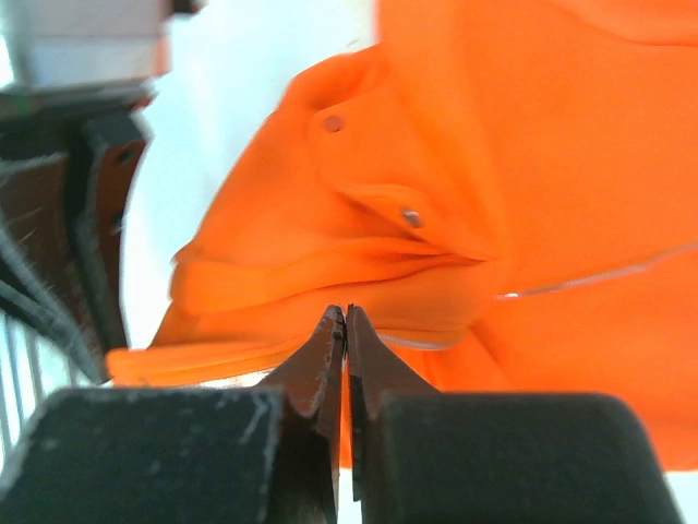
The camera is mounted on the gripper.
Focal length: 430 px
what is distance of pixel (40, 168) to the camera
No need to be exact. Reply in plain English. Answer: The camera is 13 centimetres from pixel (40, 168).
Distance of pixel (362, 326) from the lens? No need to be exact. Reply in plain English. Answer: About 12 centimetres.
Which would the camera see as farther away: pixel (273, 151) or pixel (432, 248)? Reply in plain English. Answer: Looks like pixel (273, 151).
